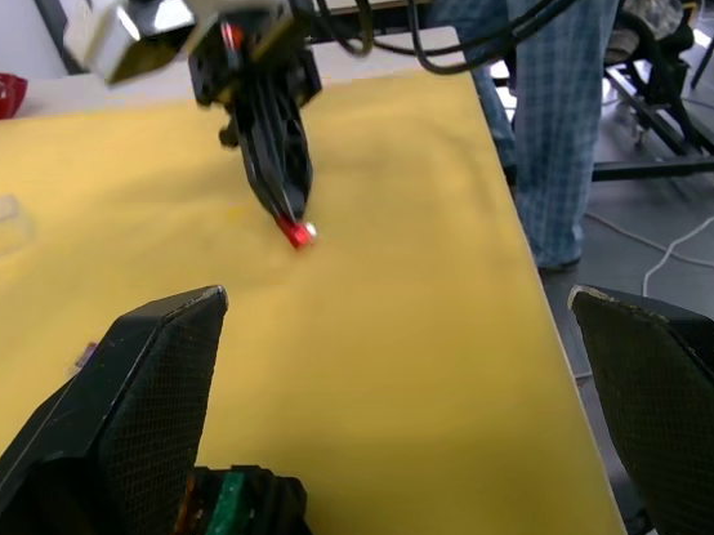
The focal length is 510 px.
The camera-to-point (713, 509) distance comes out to 65 millimeters.
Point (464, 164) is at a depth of 341 millimeters.
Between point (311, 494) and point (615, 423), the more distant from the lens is point (311, 494).
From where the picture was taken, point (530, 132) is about 1153 millimeters away.
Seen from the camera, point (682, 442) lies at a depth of 71 millimeters.
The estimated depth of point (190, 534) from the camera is 129 millimeters.
